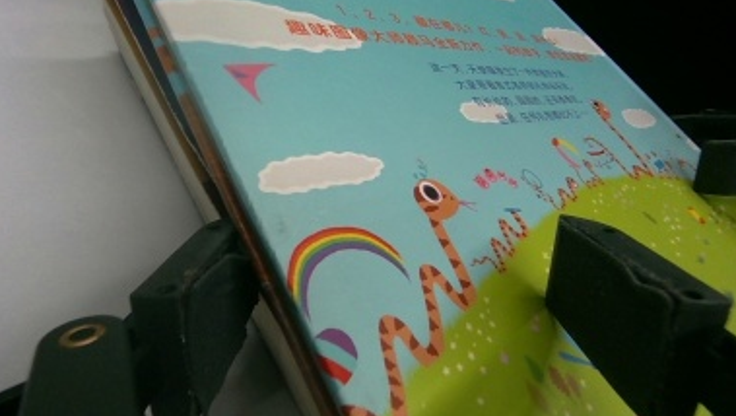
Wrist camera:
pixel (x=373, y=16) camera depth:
16.0 centimeters
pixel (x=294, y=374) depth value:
8.5 centimeters
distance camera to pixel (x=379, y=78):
12.8 centimeters
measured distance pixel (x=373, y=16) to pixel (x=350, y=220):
10.5 centimeters
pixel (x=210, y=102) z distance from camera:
8.8 centimeters
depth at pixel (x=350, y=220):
8.6 centimeters
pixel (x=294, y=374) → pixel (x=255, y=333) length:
2.3 centimeters
